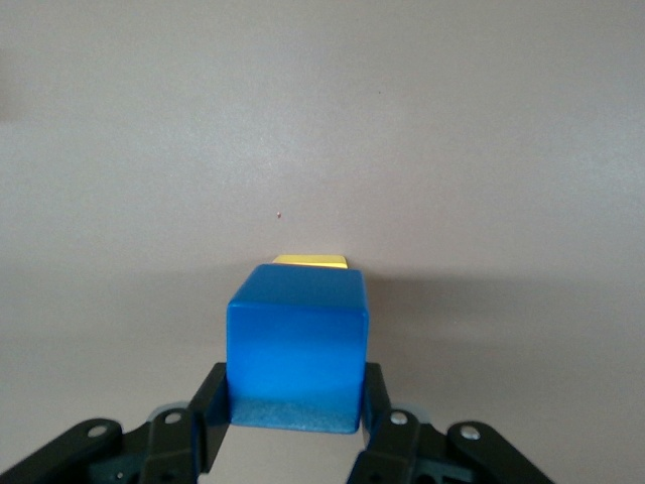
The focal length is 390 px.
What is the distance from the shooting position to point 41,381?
300mm

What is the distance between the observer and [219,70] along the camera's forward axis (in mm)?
281

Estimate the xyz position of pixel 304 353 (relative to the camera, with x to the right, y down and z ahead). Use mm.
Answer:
(-7, 39, 137)

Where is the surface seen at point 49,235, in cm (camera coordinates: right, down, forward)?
(-20.7, -0.6, 29.1)

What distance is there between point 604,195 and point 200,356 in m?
0.326

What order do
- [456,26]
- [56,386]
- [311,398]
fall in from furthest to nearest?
[56,386] > [456,26] > [311,398]

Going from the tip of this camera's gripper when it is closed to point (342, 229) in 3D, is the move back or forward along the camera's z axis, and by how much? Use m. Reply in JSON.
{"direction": "forward", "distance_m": 0.126}

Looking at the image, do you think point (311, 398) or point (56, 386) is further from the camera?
point (56, 386)

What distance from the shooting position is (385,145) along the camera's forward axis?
284 millimetres

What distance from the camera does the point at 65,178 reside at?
0.944ft

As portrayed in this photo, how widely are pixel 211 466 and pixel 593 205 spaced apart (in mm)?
303

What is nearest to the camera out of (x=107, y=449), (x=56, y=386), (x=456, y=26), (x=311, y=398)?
(x=107, y=449)

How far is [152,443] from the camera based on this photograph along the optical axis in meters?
0.104

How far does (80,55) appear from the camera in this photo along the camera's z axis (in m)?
0.280

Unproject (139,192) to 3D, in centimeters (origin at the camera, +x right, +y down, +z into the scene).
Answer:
(-13.8, -3.8, 28.8)

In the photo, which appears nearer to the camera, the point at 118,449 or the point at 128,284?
the point at 118,449

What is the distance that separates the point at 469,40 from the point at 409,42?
0.043 meters

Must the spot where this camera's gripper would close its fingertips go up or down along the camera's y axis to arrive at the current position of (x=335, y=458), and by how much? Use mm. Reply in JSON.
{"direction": "down", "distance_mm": 108}

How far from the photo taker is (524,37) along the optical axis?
27.8 centimetres

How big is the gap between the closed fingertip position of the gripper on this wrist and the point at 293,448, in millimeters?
171

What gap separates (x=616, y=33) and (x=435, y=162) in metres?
0.157

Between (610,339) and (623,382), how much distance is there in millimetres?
36

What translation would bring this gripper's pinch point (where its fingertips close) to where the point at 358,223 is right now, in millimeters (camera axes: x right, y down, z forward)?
(35, -75, 125)

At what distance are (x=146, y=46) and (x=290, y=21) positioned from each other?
10.6 cm

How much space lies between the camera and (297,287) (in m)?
0.156

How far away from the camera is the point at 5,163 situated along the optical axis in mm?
287
